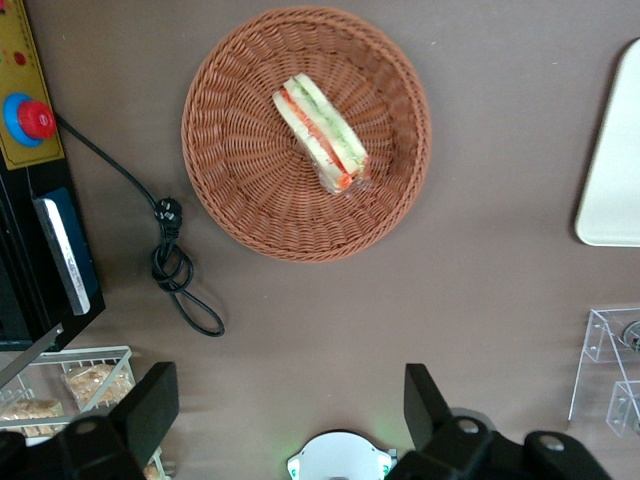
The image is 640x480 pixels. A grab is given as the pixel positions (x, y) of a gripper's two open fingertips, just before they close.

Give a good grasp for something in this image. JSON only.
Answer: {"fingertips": [[311, 173], [370, 130]]}

